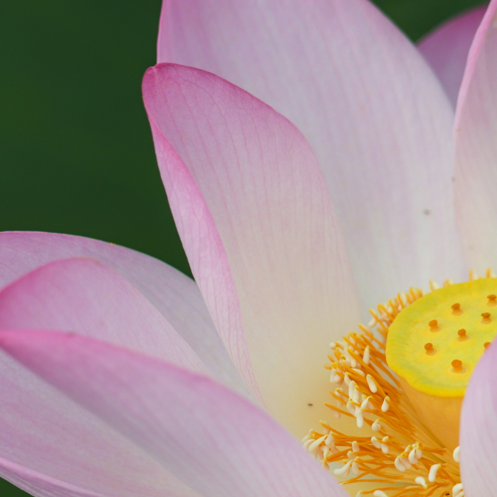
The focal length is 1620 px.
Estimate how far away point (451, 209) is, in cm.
31.3
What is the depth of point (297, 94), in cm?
31.5
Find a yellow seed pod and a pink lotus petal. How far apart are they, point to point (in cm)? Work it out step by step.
Yellow seed pod: at (449, 344), depth ≈ 28.9 cm
Pink lotus petal: at (6, 396), depth ≈ 27.9 cm
Gap in the image plane ≈ 7.9 cm
Depth gap = 28.9 − 27.9 = 1.0 cm
Straight-line distance = √(gap in the image plane² + depth gap²) = √(7.9² + 1.0²) = 8.0 cm
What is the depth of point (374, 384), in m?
0.307
